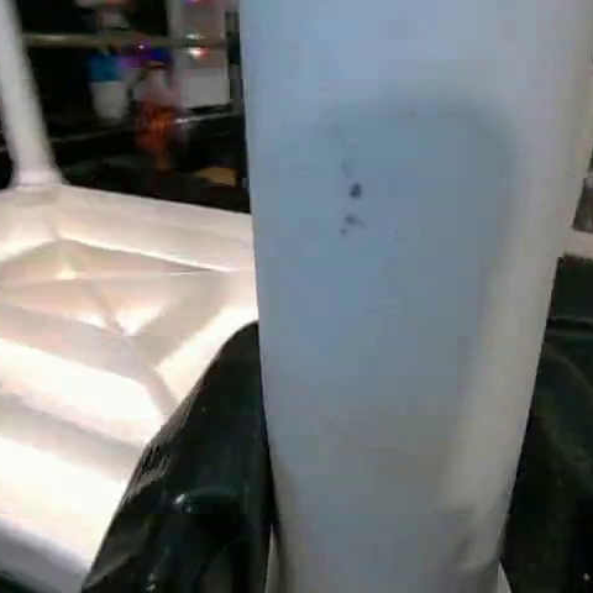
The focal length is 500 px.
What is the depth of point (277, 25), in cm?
4.7
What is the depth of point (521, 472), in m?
0.070
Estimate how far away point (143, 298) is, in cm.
37.1
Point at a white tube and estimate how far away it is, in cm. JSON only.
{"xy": [414, 122], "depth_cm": 4.5}
